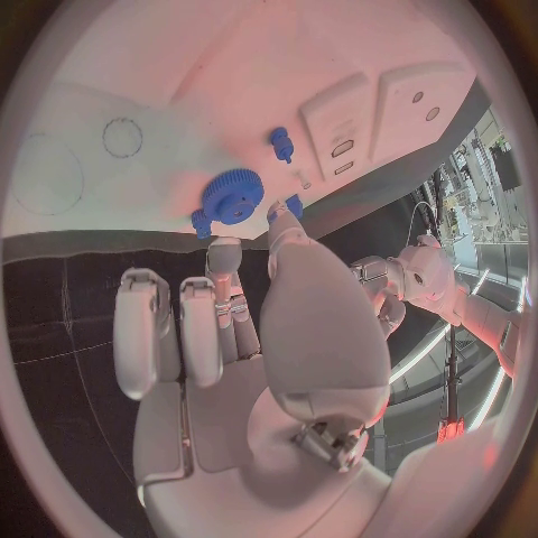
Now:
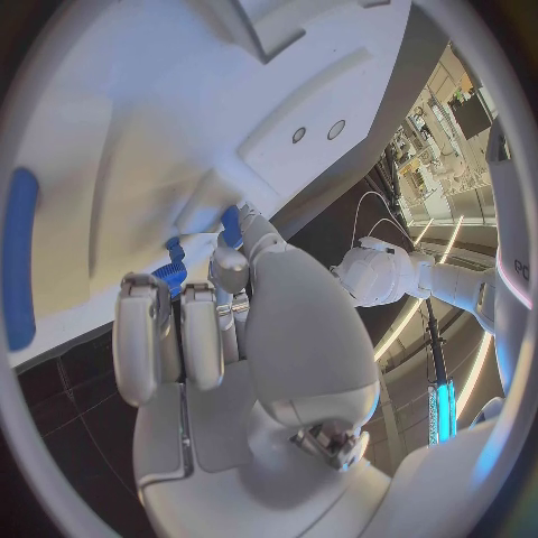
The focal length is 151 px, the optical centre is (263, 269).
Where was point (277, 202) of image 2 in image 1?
[362, 166]
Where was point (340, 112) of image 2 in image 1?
[439, 99]
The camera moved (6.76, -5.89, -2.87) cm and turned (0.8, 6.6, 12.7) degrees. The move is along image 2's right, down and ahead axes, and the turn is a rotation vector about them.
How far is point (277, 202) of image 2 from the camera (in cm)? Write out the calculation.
Same point in image 1: (362, 166)
Lens distortion: too large to triangulate
Depth ≈ 20.5 cm
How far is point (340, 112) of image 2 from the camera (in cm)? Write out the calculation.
Same point in image 1: (439, 99)
Lens distortion: too large to triangulate
Depth ≈ 9.4 cm
